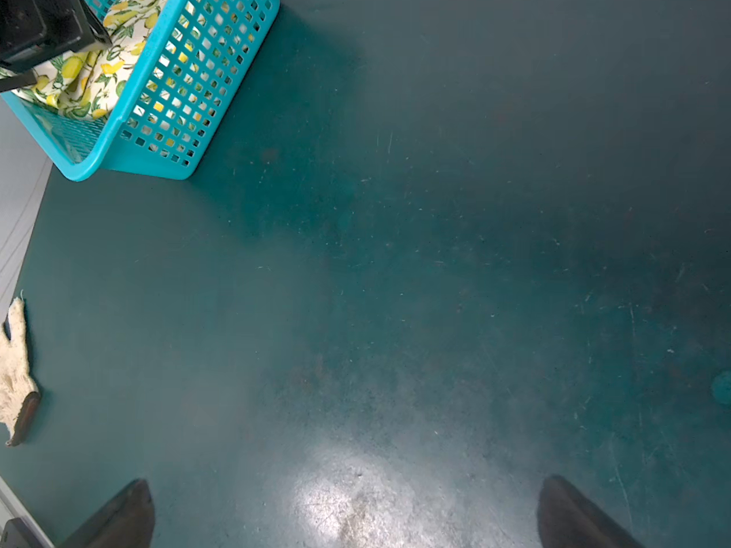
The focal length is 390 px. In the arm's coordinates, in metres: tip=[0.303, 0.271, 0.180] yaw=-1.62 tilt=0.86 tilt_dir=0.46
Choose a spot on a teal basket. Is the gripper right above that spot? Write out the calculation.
Teal basket: at (219, 14)
Spot straight below the gripper: (472, 434)
Gap right in the picture ≈ -0.167 m
Gap up in the picture ≈ 0.315 m
Picture right, in the arm's axes = (cos(yaw), sin(yaw)) = (cos(-1.62), sin(-1.62)) = (-0.049, -0.999)
Picture up, in the arm's axes = (-sin(yaw), cos(yaw)) = (0.999, -0.049)
Move = gap right · picture right + gap up · picture up = -0.167 · (-0.049, -0.999) + 0.315 · (0.999, -0.049) = (0.323, 0.151) m
New position = tip + move = (0.303, 0.271) + (0.323, 0.151) = (0.626, 0.422) m
Length of the move = √(0.323² + 0.151²) = 0.357 m
Lined up (within 0.02 m)? 0.357 ≥ 0.02, so no
